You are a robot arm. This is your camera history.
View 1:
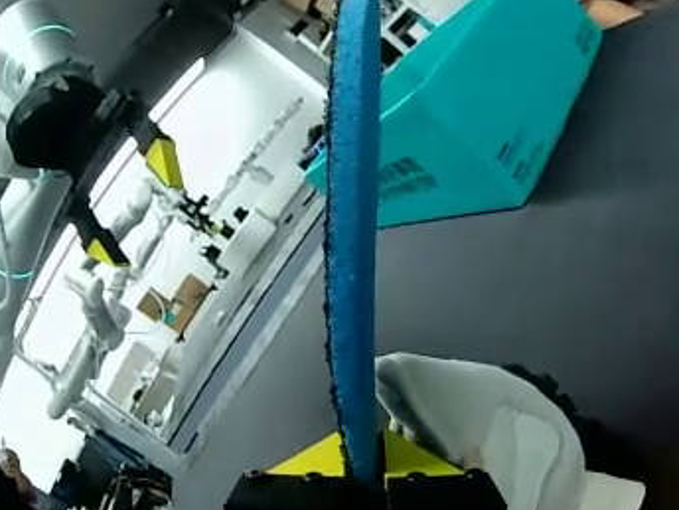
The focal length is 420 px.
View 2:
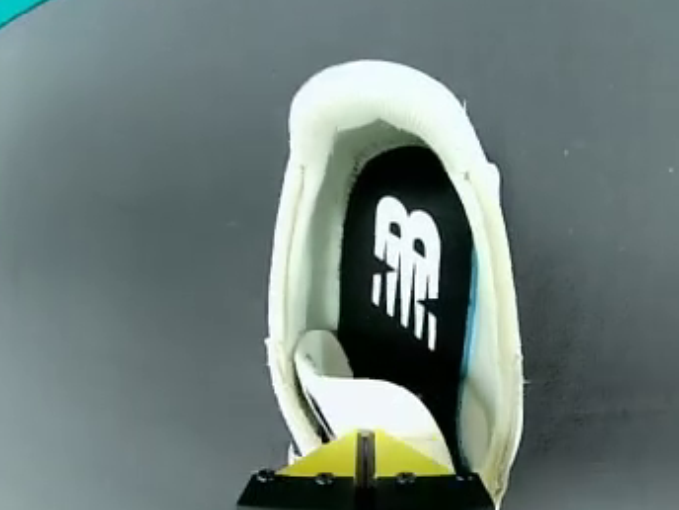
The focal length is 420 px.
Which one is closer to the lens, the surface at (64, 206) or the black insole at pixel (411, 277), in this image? the black insole at pixel (411, 277)
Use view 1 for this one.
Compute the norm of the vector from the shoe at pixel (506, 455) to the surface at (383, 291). 0.37 metres
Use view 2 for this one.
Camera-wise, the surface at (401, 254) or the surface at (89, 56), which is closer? the surface at (401, 254)
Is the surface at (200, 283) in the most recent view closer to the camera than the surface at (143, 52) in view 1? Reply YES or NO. YES
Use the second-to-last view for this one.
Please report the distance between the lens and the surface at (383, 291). 0.48 metres
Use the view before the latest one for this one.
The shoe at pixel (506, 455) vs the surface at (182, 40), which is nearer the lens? the shoe at pixel (506, 455)
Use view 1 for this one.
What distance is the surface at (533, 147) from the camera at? 0.35 metres
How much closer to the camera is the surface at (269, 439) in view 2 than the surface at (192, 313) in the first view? 4.16 metres
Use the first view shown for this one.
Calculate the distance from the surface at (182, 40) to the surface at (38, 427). 5.08 metres
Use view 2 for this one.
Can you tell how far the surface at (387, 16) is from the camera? 0.21 metres
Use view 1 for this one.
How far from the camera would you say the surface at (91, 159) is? 0.32 metres
